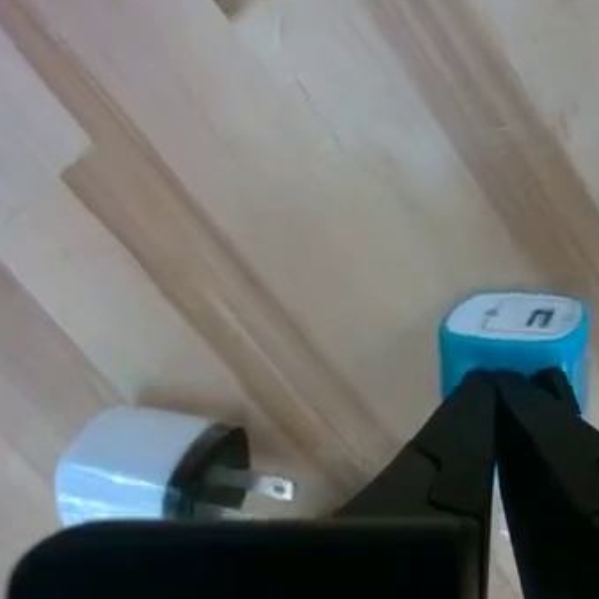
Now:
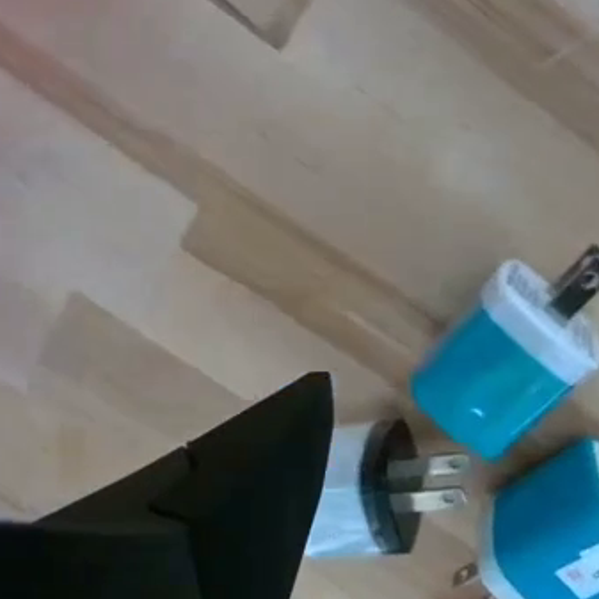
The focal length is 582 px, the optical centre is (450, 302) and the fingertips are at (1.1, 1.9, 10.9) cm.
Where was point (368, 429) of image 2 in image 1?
[202, 428]
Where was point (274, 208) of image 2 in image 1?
[172, 174]
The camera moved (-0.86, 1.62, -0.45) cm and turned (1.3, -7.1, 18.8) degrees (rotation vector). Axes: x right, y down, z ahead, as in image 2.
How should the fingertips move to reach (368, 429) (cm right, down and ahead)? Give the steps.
In image 1: (202, 428)
Lens distortion: small
Corrected for the turn = (202, 428) rotated by (-1.3, 7.1, -18.8) degrees = (334, 496)
Shift in y = 496 - 429 = 67 px
Pixels from centre = 496 - 302 = 194 px
Depth = (focal length * move down - pixels from centre * move ahead) / shift = (582 * 1.62 - 194 * (-0.45)) / 67 = (942.84 - (-87.3)) / 67 = 1030.14 / 67 = 15.4 cm
Right of the camera = (x - centre x) * depth / focal length = (368 - 450) * 15.4 / 582 = -2.2 cm
Down from the camera = (y - centre y) * depth / focal length = (429 - 302) * 15.4 / 582 = 3.4 cm
Offset = (right, down, depth) - fingertips = (-2.2, 3.4, 15.4) - (1.1, 1.9, 10.9) = (-3.3, 1.5, 4.5) cm
Between the fingers? no
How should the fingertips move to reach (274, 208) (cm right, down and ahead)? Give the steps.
In image 1: (172, 174)
Lens distortion: small
Corrected for the turn = (172, 174) rotated by (-1.3, 7.1, -18.8) degrees = (233, 273)
Shift in y = 273 - 208 = 65 px
Pixels from centre = 273 - 302 = -29 px
Depth = (focal length * move down - pixels from centre * move ahead) / shift = (582 * 1.62 - (-29) * (-0.45)) / 65 = (942.84 - 13.05) / 65 = 929.79 / 65 = 14.3 cm
Right of the camera = (x - centre x) * depth / focal length = (274 - 450) * 14.3 / 582 = -4.3 cm
Down from the camera = (y - centre y) * depth / focal length = (208 - 302) * 14.3 / 582 = -2.3 cm
Offset = (right, down, depth) - fingertips = (-4.3, -2.3, 14.3) - (1.1, 1.9, 10.9) = (-5.4, -4.2, 3.4) cm
Between the fingers? no
